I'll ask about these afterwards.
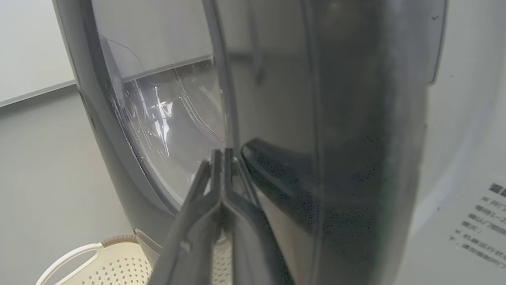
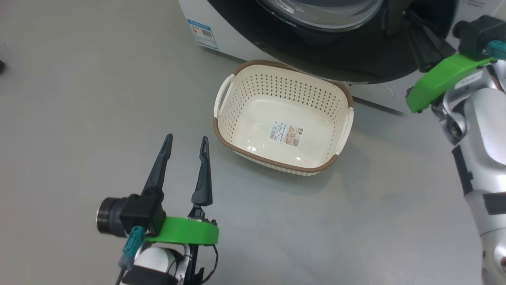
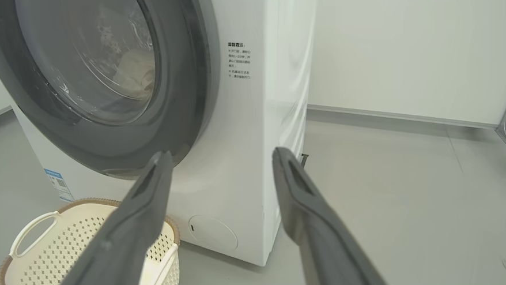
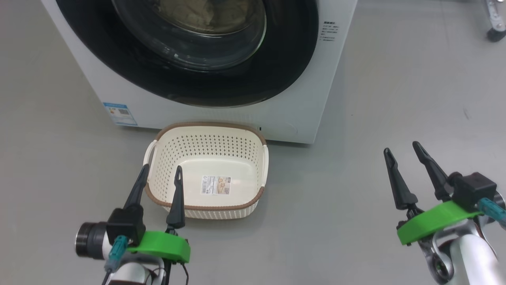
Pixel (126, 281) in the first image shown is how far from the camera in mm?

Estimated at 498 millimeters.

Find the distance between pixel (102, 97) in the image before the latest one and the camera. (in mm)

It's 544 millimeters away.

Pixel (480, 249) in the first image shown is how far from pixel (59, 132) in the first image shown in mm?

~1128 millimeters

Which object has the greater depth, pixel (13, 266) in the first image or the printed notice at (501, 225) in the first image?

Probably pixel (13, 266) in the first image.

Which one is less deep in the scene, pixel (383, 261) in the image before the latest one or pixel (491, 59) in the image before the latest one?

Pixel (383, 261) in the image before the latest one sits closer.

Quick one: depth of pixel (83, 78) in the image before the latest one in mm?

It's roughly 543 millimeters from the lens.

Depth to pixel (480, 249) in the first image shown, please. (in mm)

I'd say 179 millimeters.

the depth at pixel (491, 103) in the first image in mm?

Its depth is about 155 millimeters.

